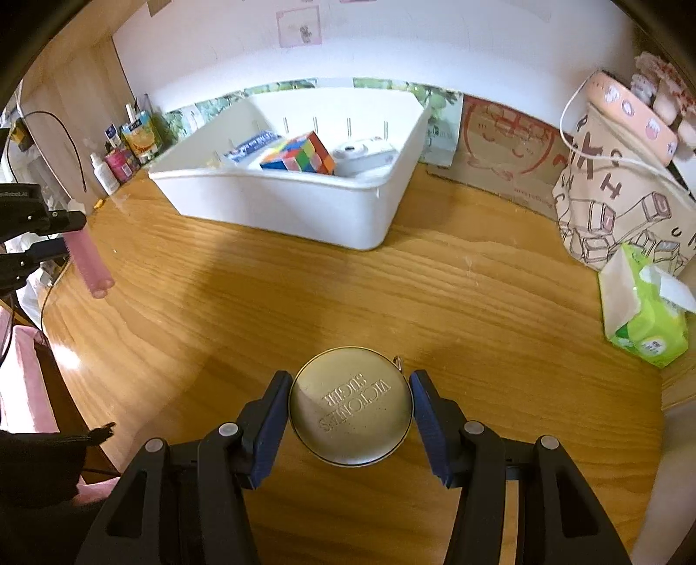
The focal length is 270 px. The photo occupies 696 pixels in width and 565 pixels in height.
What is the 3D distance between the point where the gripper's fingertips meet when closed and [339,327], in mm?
88

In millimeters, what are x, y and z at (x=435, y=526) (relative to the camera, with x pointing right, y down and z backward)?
(58, 154, -135)

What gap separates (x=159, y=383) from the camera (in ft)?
0.650

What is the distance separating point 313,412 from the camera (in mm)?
95

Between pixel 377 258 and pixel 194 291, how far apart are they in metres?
0.189

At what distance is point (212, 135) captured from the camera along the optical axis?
30.7 cm

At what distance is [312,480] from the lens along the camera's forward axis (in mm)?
159

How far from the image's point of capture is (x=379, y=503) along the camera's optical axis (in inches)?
5.83

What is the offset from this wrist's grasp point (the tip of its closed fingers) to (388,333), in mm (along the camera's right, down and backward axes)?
(27, -16, -80)

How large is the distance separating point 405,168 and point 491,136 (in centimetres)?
17.9

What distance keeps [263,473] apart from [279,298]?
17.8 centimetres

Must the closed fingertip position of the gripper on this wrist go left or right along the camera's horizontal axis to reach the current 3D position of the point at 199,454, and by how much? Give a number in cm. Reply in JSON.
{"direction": "left", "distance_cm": 4.4}

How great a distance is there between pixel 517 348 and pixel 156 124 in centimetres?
87.9

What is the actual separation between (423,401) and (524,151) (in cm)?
37.9

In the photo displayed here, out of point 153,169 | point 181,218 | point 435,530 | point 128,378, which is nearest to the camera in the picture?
point 435,530

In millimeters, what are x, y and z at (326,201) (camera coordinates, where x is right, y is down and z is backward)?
(-20, -83, -197)

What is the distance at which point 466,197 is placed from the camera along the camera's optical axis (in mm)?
280

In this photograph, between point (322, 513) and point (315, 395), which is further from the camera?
point (322, 513)

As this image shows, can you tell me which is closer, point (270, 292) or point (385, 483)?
point (385, 483)

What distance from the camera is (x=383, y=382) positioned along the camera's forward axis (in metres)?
0.103

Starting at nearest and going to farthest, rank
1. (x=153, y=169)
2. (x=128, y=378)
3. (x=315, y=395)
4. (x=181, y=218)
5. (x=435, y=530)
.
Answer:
(x=315, y=395) → (x=435, y=530) → (x=128, y=378) → (x=153, y=169) → (x=181, y=218)

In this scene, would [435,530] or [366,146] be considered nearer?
[435,530]

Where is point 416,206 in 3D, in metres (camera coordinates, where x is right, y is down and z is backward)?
(0.071, -0.111, -0.276)

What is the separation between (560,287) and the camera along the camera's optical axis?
216 millimetres

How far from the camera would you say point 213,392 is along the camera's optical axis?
19.4 cm

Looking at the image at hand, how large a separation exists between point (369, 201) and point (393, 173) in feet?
0.090

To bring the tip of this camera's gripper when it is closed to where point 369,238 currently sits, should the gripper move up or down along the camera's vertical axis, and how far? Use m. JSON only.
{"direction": "up", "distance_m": 0.096}
